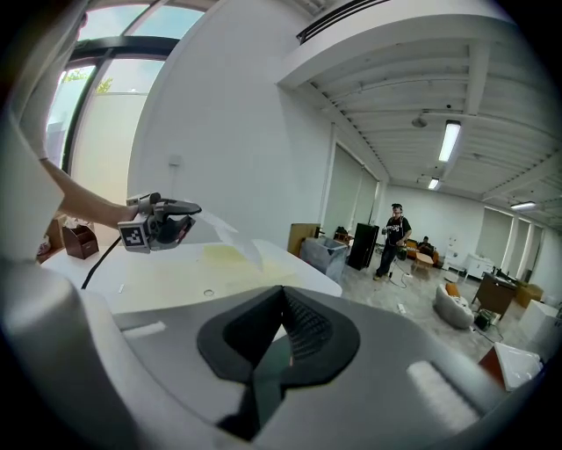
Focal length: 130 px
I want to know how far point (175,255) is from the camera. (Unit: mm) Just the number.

449

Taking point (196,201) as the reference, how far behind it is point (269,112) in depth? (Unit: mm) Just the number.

157

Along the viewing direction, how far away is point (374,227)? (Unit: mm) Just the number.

2545

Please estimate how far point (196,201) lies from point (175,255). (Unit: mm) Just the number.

709

